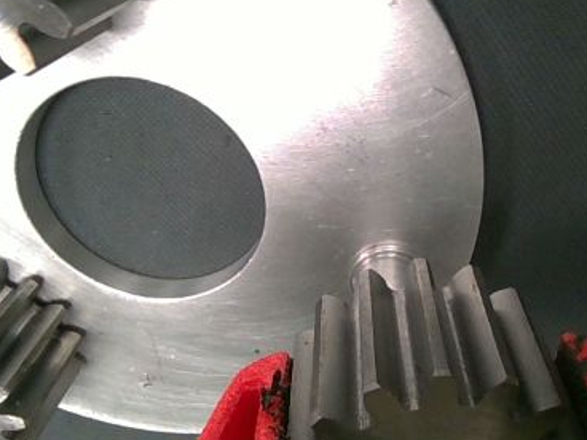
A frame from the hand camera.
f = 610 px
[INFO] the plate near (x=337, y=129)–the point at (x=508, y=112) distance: 3.3 cm.
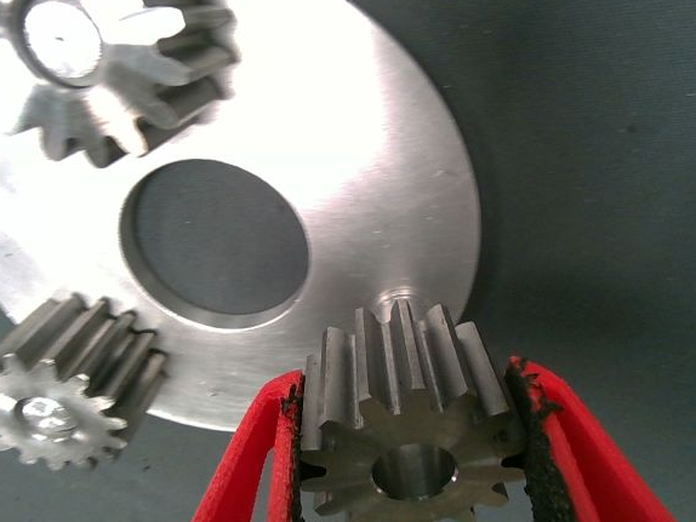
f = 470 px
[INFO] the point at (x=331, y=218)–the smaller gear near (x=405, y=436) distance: 5.7 cm.
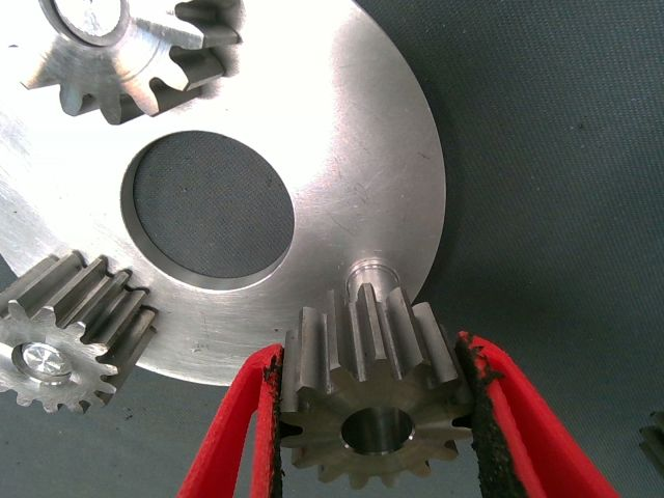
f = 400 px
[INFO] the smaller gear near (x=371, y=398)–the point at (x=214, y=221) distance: 7.3 cm.
